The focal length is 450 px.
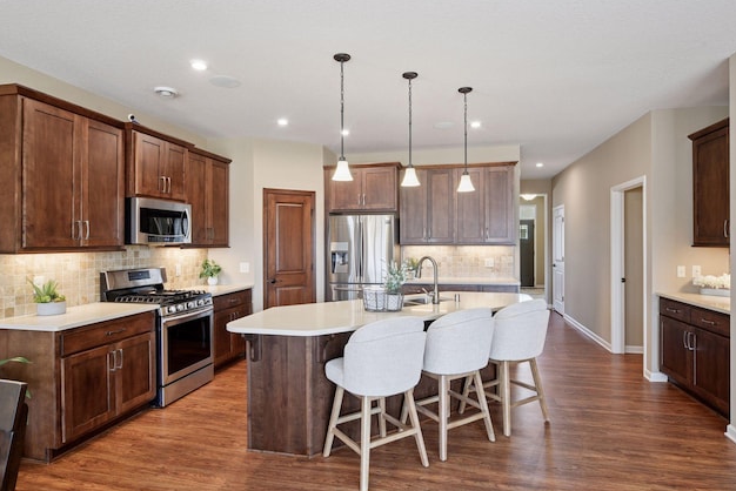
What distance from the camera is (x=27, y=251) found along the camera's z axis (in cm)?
299

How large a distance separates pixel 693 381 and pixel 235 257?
4888 mm

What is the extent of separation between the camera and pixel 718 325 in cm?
350

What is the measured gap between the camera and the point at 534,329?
10.7 ft

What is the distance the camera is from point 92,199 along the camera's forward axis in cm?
353

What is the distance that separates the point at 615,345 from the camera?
5.62 m

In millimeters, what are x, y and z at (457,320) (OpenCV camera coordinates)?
(560, 466, 2820)

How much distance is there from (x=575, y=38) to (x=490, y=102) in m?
1.38

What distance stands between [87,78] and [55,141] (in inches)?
29.2

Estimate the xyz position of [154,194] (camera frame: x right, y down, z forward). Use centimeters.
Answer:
(-196, -47, 414)

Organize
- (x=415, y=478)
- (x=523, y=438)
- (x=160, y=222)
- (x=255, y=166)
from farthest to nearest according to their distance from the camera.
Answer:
(x=255, y=166) → (x=160, y=222) → (x=523, y=438) → (x=415, y=478)

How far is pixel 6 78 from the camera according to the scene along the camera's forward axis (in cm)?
321

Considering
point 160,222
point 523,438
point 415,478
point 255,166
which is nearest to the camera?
point 415,478

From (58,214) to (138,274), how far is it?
1279mm

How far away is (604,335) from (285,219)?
14.6 feet

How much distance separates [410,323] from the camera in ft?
8.48

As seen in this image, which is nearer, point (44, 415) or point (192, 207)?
point (44, 415)

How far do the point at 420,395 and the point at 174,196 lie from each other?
3.00 m

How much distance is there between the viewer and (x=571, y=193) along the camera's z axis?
24.9ft

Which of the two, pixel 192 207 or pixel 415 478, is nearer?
pixel 415 478

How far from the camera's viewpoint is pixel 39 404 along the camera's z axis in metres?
2.87

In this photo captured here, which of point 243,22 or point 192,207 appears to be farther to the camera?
point 192,207

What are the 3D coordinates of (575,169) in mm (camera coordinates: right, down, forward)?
(3382, -1236, 7365)
